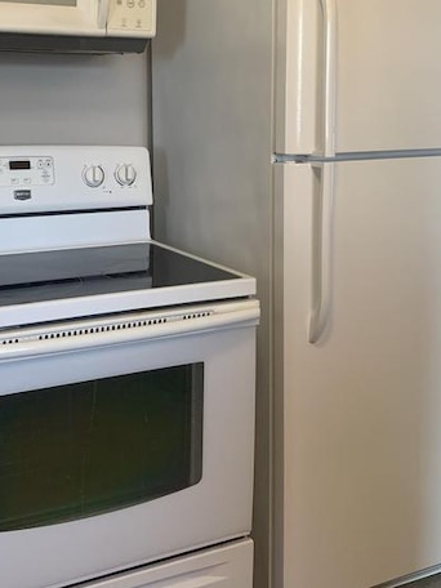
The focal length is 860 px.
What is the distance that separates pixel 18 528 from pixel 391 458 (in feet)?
3.08

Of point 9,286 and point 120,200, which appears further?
point 120,200

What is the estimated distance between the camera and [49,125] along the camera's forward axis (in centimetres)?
234

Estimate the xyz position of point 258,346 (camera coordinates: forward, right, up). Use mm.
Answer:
(2047, 89, -121)

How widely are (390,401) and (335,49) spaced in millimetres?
859

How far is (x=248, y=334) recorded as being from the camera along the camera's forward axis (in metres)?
1.89

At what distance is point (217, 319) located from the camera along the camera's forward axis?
181cm

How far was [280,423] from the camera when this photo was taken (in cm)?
201

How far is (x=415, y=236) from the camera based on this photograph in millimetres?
2062

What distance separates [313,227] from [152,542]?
2.49ft

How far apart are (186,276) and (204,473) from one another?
43cm

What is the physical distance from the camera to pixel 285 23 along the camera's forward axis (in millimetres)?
1820

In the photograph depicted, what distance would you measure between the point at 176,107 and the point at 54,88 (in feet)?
1.13

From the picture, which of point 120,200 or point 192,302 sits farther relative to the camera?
point 120,200

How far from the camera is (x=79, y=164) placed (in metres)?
2.17

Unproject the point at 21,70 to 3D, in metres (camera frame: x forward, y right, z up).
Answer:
(2.27, -0.54, 0.60)

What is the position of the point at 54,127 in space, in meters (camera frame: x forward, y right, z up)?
(2.35, -0.46, 0.46)

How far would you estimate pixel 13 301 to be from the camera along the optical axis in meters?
1.66

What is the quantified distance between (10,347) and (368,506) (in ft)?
3.37

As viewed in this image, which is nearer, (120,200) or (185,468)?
(185,468)

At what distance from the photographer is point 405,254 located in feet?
6.75
